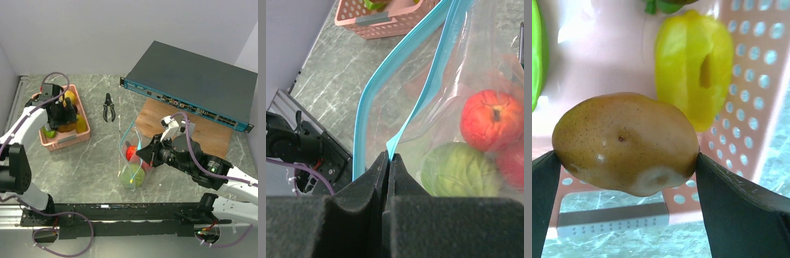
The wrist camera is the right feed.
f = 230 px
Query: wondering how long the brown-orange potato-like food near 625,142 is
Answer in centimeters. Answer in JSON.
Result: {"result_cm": 8.1}
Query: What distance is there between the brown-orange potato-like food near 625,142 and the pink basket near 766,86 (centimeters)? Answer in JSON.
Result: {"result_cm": 9.8}
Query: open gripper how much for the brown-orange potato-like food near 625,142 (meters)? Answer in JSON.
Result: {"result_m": 0.054}
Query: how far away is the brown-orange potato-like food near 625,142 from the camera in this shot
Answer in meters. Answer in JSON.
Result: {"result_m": 0.114}
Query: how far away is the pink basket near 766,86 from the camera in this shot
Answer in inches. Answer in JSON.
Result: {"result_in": 5.7}
